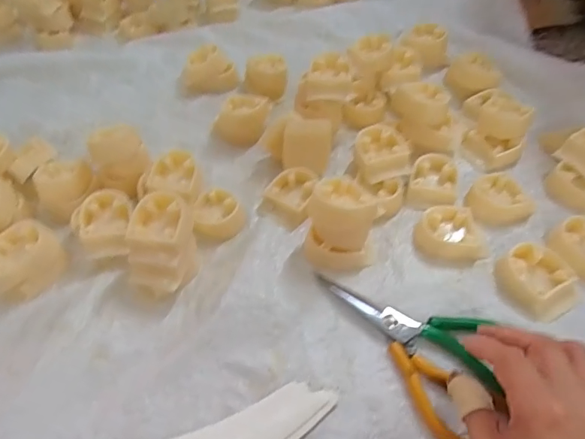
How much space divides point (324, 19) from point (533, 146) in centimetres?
34.7

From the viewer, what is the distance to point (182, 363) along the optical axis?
340mm

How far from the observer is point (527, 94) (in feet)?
1.770

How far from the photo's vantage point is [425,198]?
0.446 metres

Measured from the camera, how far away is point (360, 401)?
32.2 centimetres

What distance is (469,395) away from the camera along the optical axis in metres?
0.293

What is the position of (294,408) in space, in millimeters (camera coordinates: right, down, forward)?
(1, 135, 316)

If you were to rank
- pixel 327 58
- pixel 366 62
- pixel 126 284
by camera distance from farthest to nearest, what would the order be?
pixel 366 62, pixel 327 58, pixel 126 284

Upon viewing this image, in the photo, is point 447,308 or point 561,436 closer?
point 561,436

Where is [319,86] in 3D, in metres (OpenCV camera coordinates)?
(0.028, -0.139, 0.461)

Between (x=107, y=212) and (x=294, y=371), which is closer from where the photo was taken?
(x=294, y=371)

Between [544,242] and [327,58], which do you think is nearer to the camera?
[544,242]

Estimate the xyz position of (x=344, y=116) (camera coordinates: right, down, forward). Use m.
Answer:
(0.060, -0.120, 0.519)

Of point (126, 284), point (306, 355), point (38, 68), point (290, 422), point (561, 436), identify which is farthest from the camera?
point (38, 68)

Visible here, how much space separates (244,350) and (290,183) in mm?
179

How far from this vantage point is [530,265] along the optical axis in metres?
0.390

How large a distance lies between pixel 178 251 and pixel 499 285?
27.0cm

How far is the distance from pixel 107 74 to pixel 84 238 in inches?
12.45

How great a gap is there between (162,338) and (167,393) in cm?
4.6

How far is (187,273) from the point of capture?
0.383 metres

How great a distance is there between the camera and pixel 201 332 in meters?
0.353

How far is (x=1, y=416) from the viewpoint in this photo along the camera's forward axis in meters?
0.307

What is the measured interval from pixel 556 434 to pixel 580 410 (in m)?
0.027
